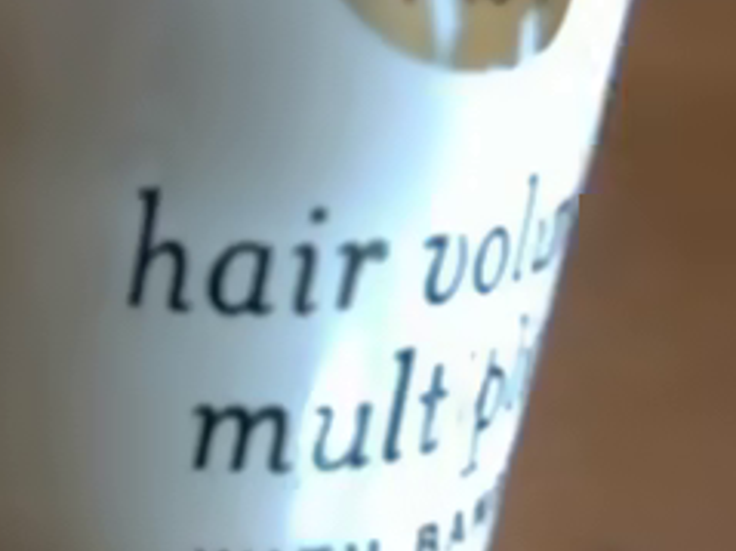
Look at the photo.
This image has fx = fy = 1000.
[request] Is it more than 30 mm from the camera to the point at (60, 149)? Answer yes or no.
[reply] Yes
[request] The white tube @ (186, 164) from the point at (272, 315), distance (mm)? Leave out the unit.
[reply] 10
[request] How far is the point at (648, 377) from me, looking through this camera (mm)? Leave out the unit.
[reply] 638
